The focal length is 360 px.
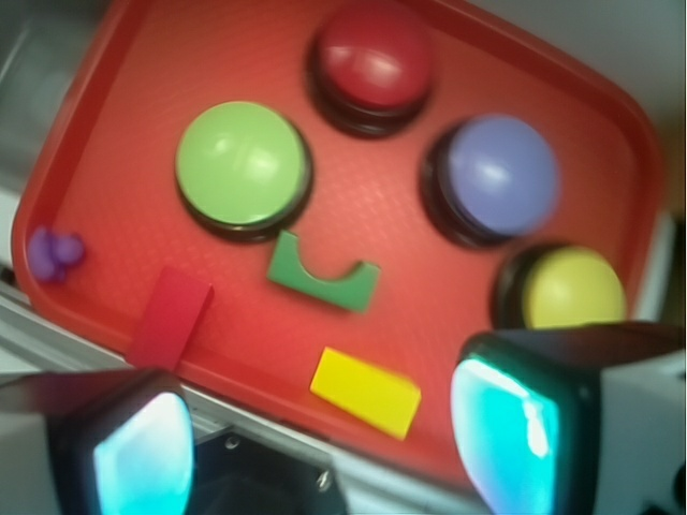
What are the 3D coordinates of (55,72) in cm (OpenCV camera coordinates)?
(-18.6, -13.0, 22.2)

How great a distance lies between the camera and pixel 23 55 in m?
0.222

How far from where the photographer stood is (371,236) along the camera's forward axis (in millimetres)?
230

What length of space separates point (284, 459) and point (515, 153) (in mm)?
225

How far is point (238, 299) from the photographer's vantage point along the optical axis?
223 mm

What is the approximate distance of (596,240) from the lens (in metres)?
0.243

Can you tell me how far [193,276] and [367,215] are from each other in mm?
113

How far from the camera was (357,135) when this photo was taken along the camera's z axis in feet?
0.758

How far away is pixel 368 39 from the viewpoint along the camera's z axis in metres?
0.198

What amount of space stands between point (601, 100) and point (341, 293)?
243 mm

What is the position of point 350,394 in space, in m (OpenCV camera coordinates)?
(0.015, 0.081, 0.217)

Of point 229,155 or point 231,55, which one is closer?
point 229,155

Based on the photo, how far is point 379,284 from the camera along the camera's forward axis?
22.9cm

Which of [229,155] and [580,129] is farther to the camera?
[580,129]

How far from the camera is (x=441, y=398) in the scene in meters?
0.230

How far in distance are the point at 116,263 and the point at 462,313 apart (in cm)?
22.6

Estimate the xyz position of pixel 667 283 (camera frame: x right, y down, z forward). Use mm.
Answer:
(263, 16, 248)

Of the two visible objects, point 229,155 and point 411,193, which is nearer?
point 229,155

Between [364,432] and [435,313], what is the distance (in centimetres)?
8.7

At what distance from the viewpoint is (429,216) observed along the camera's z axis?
9.17 inches

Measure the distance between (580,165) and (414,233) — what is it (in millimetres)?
137
